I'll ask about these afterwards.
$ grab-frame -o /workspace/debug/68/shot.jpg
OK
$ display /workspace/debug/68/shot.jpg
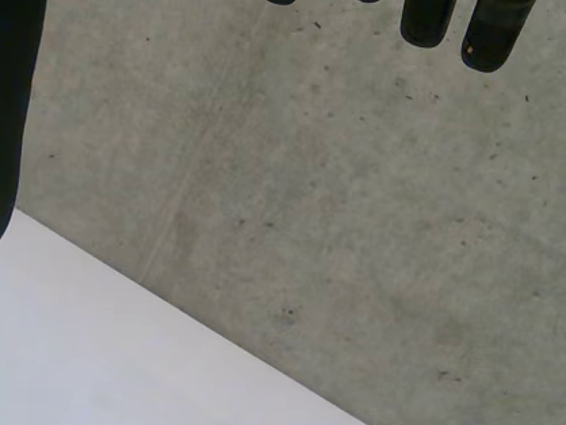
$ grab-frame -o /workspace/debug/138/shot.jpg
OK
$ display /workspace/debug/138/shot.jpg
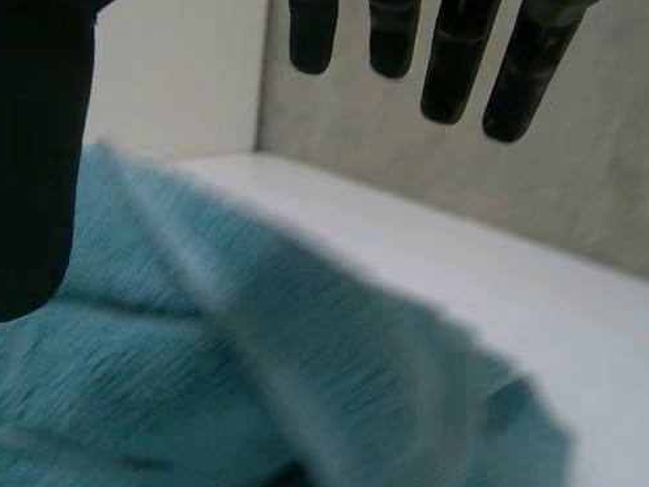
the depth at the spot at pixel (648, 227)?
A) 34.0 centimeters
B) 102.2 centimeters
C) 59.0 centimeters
C) 59.0 centimeters
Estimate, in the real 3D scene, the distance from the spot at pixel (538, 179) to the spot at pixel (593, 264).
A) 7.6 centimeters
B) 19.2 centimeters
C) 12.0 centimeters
C) 12.0 centimeters
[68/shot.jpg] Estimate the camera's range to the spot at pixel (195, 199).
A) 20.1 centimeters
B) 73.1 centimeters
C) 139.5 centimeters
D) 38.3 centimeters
B) 73.1 centimeters
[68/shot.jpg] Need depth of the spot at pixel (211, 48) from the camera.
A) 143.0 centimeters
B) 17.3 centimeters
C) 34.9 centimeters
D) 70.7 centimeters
D) 70.7 centimeters
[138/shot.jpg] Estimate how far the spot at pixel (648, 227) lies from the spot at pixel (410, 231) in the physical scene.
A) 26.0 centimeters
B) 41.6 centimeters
A) 26.0 centimeters
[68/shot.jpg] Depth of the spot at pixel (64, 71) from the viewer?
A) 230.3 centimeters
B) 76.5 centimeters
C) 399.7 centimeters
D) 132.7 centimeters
B) 76.5 centimeters
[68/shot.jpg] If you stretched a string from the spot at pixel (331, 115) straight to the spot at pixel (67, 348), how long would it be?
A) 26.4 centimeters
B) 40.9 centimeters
B) 40.9 centimeters
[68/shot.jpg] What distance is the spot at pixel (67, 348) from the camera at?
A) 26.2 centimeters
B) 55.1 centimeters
B) 55.1 centimeters
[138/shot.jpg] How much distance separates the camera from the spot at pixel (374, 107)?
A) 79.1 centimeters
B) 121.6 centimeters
A) 79.1 centimeters
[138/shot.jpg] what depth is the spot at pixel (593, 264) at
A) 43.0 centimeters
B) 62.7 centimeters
B) 62.7 centimeters
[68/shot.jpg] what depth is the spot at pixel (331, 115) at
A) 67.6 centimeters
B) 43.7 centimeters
A) 67.6 centimeters
